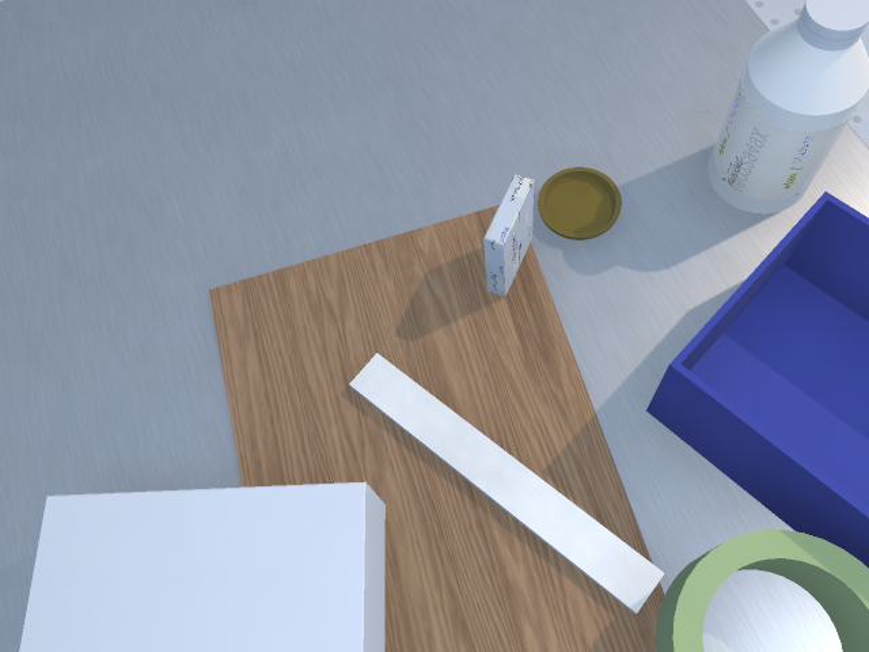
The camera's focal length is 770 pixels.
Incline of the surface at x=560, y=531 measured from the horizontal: 0 deg
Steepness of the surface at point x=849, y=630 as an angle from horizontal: 90 deg
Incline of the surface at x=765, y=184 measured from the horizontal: 90 deg
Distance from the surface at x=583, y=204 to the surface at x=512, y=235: 8.9 centimetres
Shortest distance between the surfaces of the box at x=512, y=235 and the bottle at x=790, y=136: 11.9 centimetres
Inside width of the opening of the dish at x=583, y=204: 4.6 centimetres
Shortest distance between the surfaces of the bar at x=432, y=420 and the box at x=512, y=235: 7.3 centimetres
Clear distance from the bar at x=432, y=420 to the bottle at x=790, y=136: 21.2 centimetres
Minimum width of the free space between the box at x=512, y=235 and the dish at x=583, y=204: 1.1 centimetres
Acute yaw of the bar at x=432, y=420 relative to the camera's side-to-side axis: 40 deg
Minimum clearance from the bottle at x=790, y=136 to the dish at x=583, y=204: 5.9 centimetres
